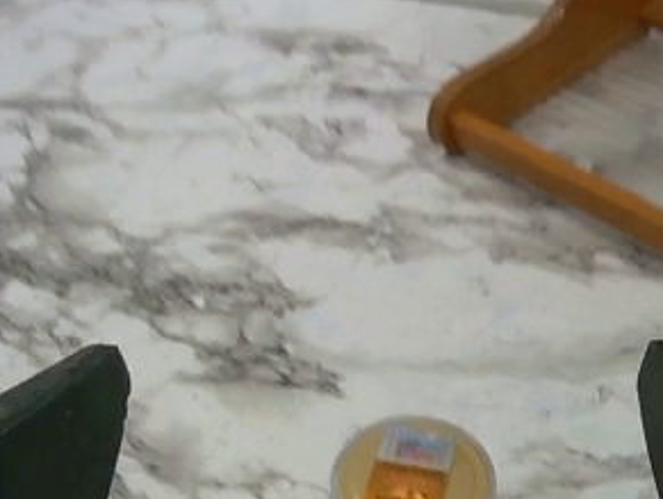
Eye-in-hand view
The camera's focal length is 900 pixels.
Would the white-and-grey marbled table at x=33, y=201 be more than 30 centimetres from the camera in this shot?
yes
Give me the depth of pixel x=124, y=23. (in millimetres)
642 millimetres
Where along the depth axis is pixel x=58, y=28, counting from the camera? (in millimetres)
652 millimetres
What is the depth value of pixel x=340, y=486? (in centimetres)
21.2 centimetres
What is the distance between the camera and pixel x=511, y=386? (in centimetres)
35.0 centimetres
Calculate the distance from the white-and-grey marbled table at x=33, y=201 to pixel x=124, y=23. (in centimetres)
20.0 centimetres
